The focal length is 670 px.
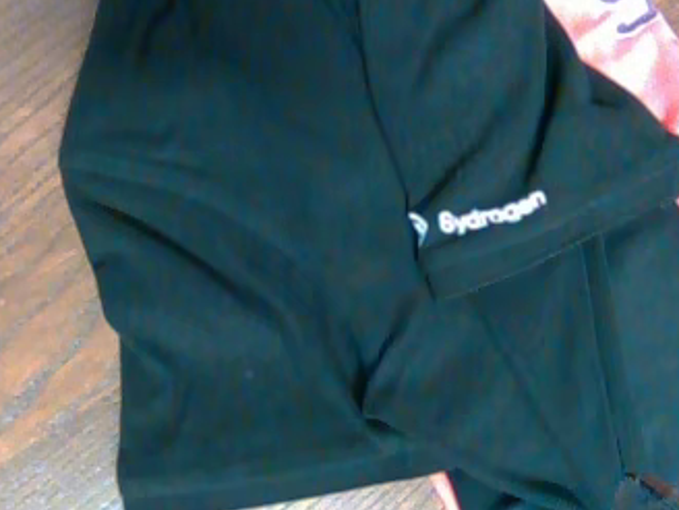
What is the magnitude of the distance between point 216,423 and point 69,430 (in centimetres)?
6.6

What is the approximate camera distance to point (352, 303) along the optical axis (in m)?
0.31

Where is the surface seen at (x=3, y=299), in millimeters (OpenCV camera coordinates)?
(-151, 20, 287)

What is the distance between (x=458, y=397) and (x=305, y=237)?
99 millimetres

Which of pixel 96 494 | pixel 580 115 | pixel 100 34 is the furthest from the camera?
pixel 580 115

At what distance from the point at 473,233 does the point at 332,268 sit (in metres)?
0.07

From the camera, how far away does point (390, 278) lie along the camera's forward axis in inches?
12.13

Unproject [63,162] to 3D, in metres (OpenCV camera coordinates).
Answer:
(-0.126, -0.042, 0.297)

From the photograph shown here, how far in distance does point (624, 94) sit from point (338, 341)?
0.18 m

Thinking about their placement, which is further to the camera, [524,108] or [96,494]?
[524,108]

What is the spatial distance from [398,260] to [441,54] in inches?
3.84

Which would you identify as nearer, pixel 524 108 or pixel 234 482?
pixel 234 482

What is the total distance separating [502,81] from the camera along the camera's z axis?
324 mm

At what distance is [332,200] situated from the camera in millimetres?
309

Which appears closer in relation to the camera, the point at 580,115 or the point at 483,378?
the point at 483,378

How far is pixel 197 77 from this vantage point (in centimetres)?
30.7

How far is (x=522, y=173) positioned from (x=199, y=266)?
15.3cm

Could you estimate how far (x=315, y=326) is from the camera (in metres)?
0.30

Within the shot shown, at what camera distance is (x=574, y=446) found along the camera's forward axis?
30.6cm

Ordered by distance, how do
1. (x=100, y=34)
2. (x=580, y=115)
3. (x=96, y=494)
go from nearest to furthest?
(x=96, y=494) → (x=100, y=34) → (x=580, y=115)

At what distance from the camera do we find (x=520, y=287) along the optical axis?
318 millimetres

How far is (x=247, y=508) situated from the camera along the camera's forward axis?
0.969 ft

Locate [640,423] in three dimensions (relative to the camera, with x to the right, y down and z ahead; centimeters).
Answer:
(13.8, 7.8, 31.9)
